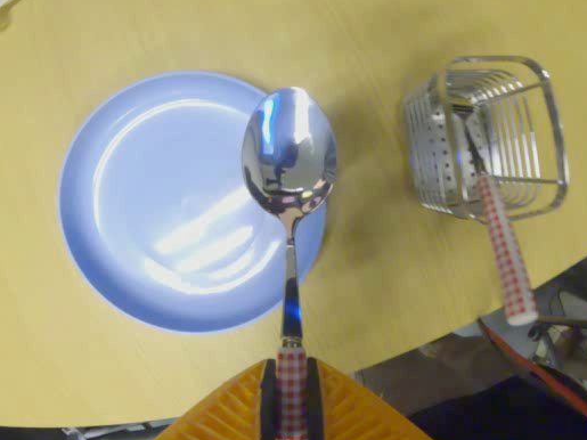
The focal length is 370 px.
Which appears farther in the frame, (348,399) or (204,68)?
(204,68)

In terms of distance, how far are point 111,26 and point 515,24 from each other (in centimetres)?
37.2

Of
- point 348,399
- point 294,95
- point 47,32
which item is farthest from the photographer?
point 47,32

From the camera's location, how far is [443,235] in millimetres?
280

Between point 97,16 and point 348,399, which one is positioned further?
point 97,16

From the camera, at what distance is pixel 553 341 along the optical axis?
101.3 centimetres

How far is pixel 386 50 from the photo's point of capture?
0.867ft

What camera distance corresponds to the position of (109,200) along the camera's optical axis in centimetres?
26.8

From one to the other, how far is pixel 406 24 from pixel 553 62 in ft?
0.512

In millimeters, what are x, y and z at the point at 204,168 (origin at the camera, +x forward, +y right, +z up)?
(269, -66, 44)

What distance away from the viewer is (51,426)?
12.22 inches

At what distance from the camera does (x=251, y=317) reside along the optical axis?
10.09 inches

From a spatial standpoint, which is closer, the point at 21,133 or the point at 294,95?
the point at 294,95

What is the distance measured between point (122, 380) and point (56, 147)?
0.823 feet

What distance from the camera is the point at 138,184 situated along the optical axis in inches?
10.55

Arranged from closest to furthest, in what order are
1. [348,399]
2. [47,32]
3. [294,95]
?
[348,399], [294,95], [47,32]

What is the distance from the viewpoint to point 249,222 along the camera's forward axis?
274 mm

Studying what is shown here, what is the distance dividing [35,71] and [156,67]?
13.4cm

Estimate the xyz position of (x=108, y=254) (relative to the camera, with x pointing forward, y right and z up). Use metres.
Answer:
(0.271, -0.147, -0.032)

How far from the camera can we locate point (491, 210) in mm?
166

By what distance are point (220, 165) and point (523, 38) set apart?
30.8 cm

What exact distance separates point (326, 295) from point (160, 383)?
0.182 metres

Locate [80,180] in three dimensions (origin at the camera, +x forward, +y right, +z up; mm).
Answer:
(254, -165, 35)
